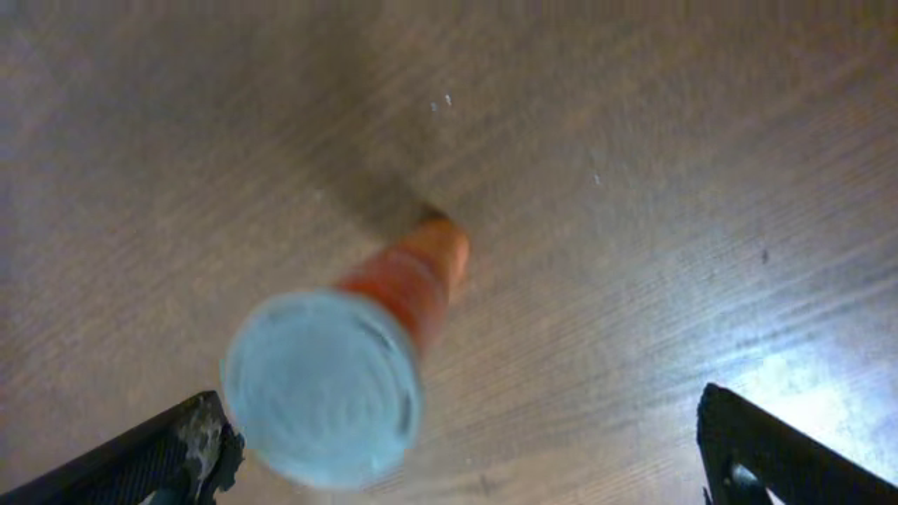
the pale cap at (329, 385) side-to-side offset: 1.9 cm to the left
